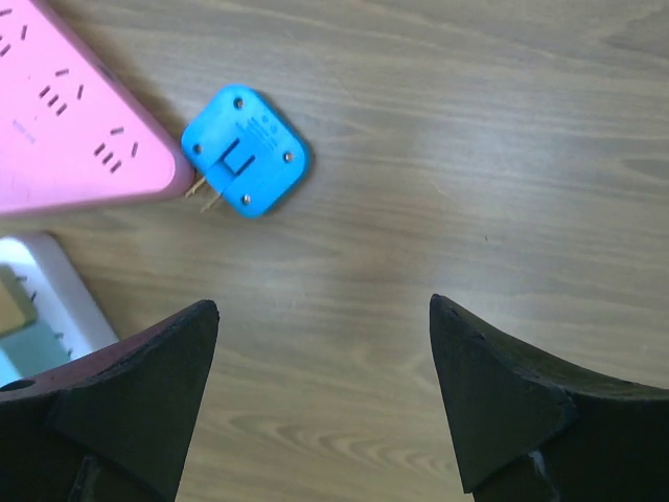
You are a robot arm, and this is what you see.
Q: Suppose the pink strip gets towed away from the blue plug. Which side of the pink strip is at the front, right or left?
A: left
Q: Suppose I flip the picture like a mirror. Where does the blue plug land relative to the pink strip: left or right?
A: left
